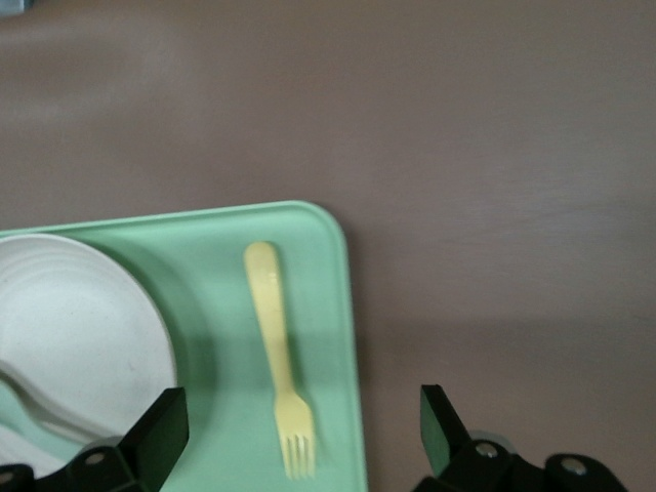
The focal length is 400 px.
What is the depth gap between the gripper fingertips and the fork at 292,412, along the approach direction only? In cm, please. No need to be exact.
10 centimeters
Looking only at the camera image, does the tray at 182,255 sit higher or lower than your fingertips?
higher
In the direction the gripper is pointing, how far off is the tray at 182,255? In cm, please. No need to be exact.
12 centimeters
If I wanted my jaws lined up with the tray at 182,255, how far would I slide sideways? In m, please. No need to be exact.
left by 0.09 meters
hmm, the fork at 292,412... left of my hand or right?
left
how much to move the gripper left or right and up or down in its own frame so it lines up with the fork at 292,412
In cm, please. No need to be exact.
left by 1 centimeter, then down by 6 centimeters
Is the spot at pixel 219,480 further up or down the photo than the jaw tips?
down
